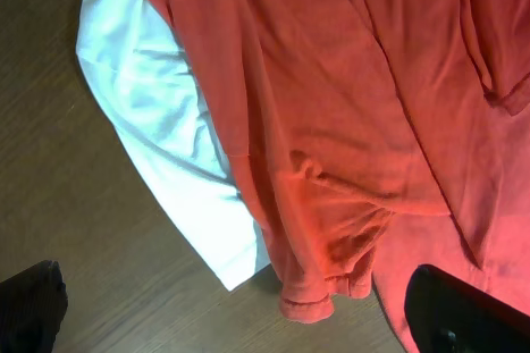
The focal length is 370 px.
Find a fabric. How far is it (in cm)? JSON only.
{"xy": [141, 81], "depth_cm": 26.3}
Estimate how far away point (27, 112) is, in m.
0.276
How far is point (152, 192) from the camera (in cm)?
28.7
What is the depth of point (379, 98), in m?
0.259
